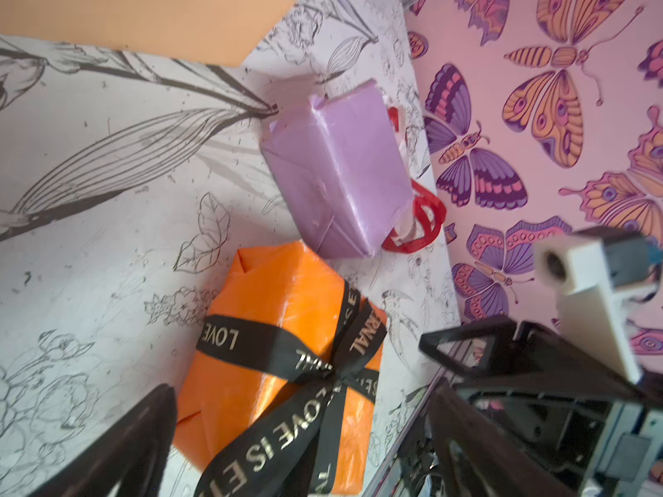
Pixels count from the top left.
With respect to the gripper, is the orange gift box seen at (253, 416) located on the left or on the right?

For the orange gift box seen at (253, 416), it's left.

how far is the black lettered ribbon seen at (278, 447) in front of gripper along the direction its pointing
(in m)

About 0.024 m, forward only.

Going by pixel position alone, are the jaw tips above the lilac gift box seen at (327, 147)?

No.

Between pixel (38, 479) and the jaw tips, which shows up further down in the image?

In the image, pixel (38, 479) appears further down.

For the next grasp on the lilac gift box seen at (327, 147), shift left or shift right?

Going by the photo, right.

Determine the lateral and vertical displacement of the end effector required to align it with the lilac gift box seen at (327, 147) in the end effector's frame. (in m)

Aligning the claw with the lilac gift box seen at (327, 147) in the tool frame takes 0.019 m right and 0.050 m up.

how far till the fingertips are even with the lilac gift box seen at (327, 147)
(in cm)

18.1 cm.

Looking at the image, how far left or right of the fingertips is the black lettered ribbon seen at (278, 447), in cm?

Approximately 1.4 cm left.

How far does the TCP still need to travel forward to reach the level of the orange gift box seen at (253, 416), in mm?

The orange gift box seen at (253, 416): 32 mm.

